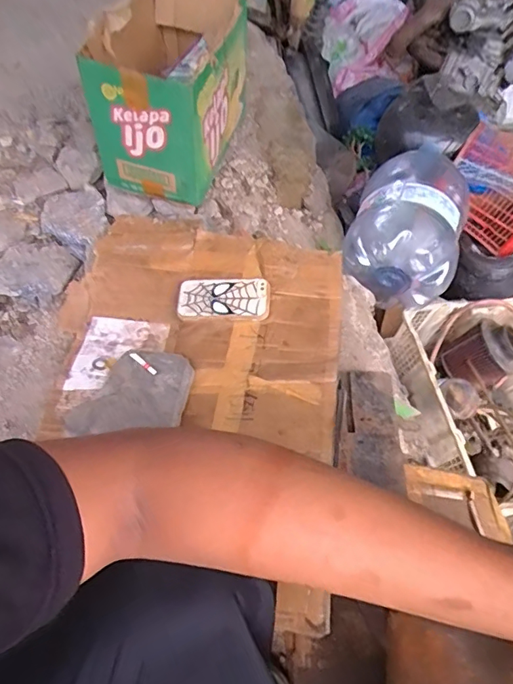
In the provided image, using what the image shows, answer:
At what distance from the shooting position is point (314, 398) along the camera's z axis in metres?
0.718

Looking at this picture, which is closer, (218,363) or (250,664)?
(250,664)

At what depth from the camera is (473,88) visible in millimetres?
1535

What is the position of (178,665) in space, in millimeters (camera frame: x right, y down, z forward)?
(-48, 200, 297)

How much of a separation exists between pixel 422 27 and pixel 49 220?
1366mm

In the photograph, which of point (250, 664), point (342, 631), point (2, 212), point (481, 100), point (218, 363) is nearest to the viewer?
point (250, 664)

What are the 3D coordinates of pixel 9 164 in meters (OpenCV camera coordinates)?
(-0.569, -0.409, 1.104)

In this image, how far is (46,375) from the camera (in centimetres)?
80.6

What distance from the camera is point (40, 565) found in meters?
0.226

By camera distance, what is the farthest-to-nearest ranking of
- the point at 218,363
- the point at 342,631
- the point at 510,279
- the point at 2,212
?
1. the point at 510,279
2. the point at 2,212
3. the point at 218,363
4. the point at 342,631

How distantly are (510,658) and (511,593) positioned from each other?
9.40 inches

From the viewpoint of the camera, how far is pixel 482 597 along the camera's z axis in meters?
0.233

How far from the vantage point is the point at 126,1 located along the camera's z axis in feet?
2.982

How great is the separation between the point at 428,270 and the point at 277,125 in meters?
0.595

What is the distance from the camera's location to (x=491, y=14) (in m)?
1.504

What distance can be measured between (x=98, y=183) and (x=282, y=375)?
661mm

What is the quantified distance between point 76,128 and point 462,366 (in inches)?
44.73

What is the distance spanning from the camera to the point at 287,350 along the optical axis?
2.623 feet

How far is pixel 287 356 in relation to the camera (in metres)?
0.791

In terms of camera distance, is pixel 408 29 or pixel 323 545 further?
pixel 408 29

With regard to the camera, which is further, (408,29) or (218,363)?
(408,29)

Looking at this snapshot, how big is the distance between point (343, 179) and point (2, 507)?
1.365m

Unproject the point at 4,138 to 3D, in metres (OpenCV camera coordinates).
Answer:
(-0.585, -0.471, 1.112)
